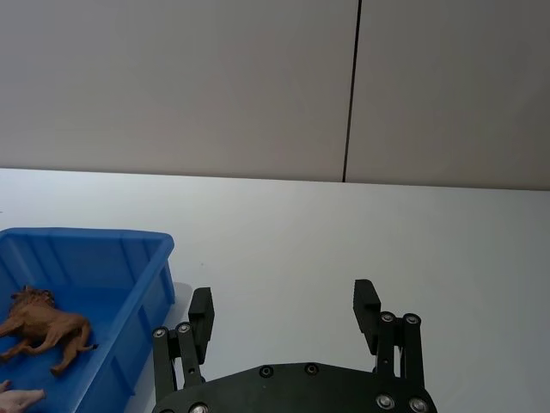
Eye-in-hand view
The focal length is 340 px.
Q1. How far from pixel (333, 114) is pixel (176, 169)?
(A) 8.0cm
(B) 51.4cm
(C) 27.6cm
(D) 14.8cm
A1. C

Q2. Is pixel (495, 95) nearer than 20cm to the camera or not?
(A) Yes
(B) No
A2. B

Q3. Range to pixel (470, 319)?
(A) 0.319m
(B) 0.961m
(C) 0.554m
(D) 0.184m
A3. A

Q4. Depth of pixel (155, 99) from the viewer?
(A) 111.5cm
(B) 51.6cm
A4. B

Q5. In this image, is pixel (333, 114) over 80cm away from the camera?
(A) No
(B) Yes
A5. A

